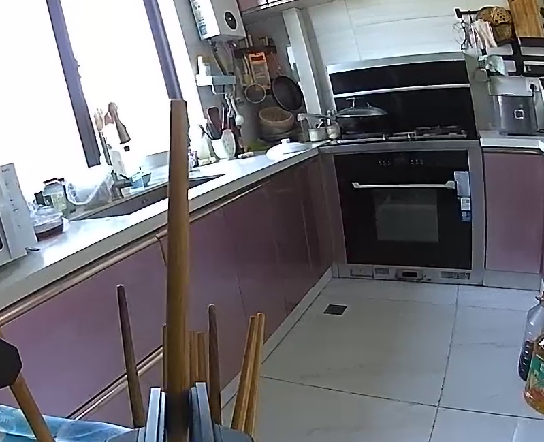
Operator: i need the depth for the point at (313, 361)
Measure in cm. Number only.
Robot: 173
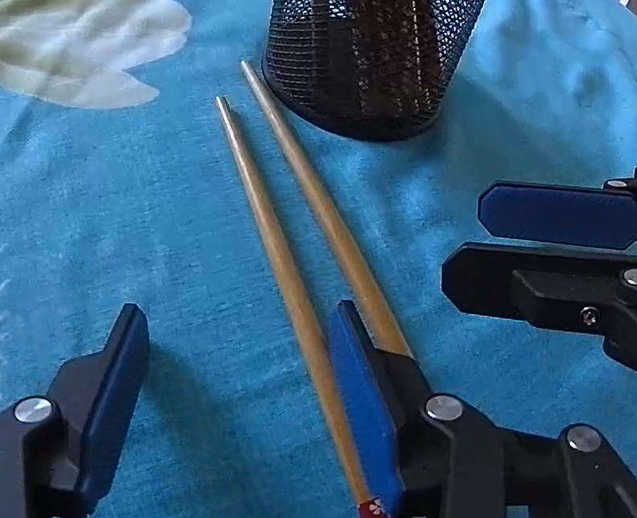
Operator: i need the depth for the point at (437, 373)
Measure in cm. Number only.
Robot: 14
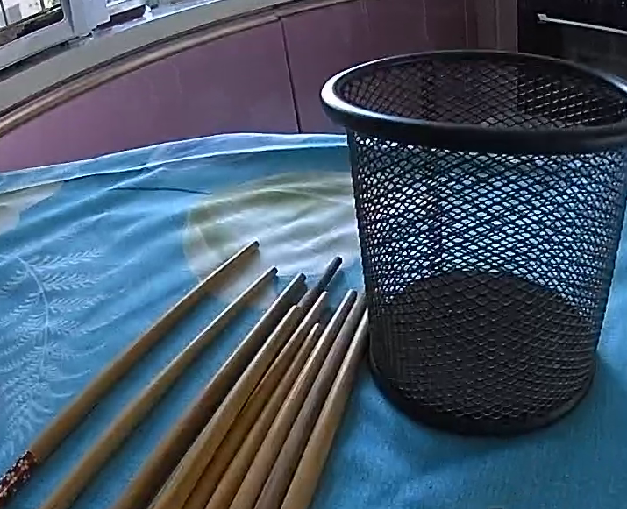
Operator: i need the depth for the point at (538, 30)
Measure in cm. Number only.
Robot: 201
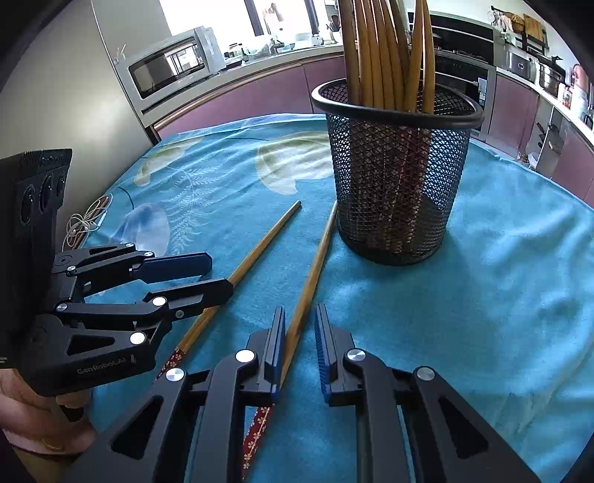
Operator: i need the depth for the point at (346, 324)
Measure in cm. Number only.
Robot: 12
